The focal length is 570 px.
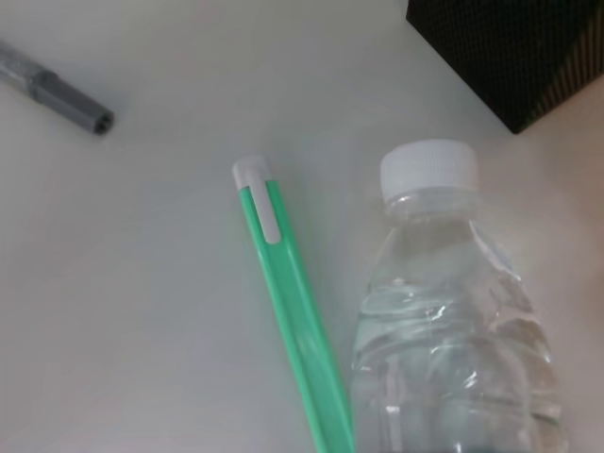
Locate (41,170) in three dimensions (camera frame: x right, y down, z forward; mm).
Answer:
(-107, -23, 231)

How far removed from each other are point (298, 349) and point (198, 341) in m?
0.04

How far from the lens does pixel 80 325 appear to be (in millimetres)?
212

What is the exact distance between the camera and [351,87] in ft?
0.78

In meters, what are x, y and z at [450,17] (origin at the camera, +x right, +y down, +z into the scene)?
(0.053, -0.079, 0.217)

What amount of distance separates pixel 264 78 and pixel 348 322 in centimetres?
10.7

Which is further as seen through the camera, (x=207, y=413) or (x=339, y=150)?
(x=339, y=150)

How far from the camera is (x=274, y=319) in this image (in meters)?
0.21

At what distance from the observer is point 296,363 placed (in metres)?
0.20

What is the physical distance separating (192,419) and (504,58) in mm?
168

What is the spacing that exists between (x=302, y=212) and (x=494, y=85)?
0.09 metres

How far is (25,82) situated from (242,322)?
13.1 centimetres

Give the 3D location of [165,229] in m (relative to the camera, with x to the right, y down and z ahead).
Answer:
(-0.055, 0.001, 0.221)

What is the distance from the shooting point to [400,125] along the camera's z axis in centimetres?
23.0

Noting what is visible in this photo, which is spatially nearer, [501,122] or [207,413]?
[207,413]

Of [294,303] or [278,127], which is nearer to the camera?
[294,303]

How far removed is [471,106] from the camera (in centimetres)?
23.1

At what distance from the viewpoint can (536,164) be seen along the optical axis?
0.22 metres

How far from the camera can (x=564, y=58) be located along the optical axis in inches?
7.11

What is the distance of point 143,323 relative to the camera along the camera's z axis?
0.692 ft

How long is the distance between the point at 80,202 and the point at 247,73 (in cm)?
8.5
